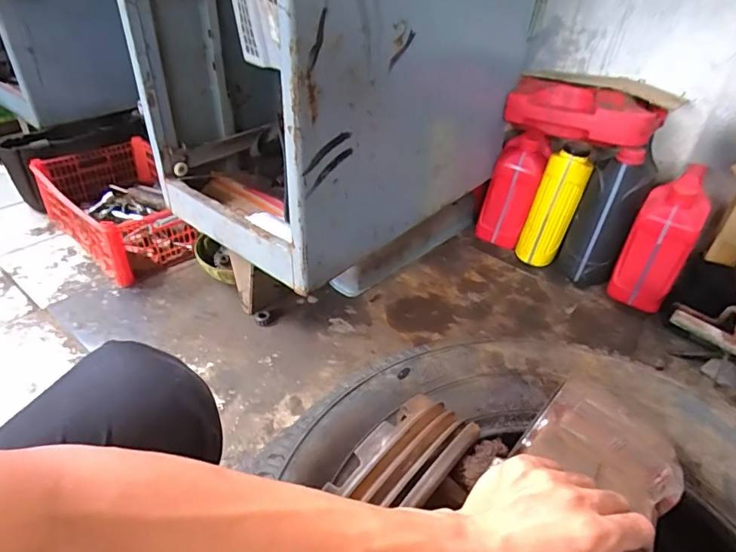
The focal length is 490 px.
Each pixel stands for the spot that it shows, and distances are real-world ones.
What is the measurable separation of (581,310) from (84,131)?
1302mm

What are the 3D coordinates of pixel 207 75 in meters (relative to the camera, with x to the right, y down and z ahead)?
(-0.324, -0.405, 0.982)

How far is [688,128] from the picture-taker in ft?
3.344

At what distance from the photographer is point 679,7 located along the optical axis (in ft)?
3.119

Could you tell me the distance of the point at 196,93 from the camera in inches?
40.54

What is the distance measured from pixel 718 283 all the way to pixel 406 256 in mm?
735

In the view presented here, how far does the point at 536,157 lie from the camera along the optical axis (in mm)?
1082

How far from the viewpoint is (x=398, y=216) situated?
86.5cm

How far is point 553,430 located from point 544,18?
96.6 centimetres

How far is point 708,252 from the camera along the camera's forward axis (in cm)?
101.6

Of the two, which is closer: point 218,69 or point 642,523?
point 642,523

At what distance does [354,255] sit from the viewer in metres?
0.827

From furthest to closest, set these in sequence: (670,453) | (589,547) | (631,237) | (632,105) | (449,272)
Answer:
(449,272), (631,237), (632,105), (670,453), (589,547)

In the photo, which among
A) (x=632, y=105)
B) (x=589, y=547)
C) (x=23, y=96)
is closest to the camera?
(x=589, y=547)

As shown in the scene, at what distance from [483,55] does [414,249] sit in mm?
445

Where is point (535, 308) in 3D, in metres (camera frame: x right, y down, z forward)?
(0.361, 0.071, 1.054)

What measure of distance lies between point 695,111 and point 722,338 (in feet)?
1.590

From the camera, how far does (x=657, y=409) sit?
0.638 metres

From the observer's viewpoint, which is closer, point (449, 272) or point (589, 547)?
point (589, 547)

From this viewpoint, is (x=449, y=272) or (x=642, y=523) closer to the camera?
(x=642, y=523)

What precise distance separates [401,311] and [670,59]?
749mm

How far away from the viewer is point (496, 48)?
0.963 m

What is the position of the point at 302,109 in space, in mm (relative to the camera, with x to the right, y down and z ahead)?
(-83, -209, 613)
